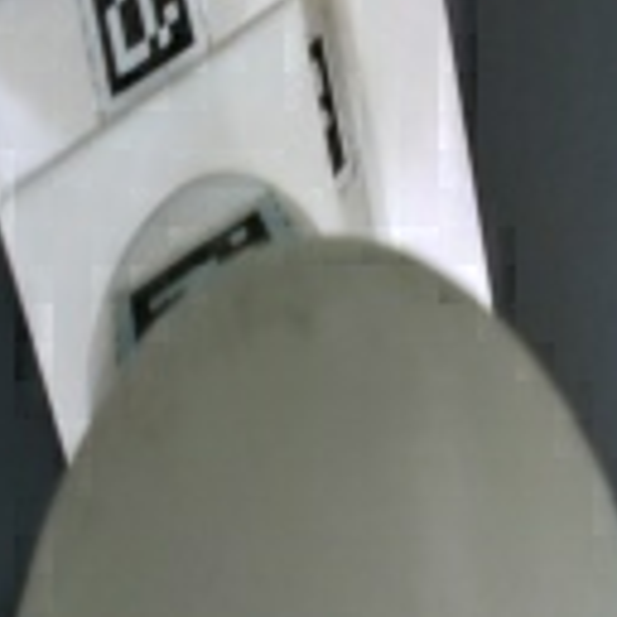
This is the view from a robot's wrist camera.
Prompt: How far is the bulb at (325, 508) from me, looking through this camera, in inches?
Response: The camera is 2.5 inches from the bulb at (325, 508).

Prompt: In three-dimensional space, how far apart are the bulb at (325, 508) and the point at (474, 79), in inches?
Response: Somewhere around 6.1 inches.

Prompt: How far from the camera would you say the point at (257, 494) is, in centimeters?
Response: It's about 6.5 centimeters away.

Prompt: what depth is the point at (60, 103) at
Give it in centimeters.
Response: 16.4 centimeters, roughly.

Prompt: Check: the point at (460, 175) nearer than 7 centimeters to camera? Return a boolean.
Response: false

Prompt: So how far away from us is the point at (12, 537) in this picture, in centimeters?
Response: About 20.4 centimeters from the camera.

